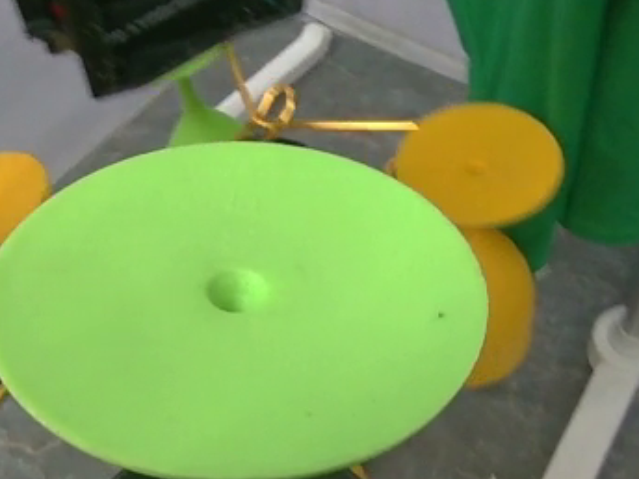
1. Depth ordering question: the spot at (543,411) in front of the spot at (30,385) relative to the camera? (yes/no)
No
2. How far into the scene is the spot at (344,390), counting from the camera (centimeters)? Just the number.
9.4
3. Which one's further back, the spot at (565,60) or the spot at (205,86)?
spot at (205,86)
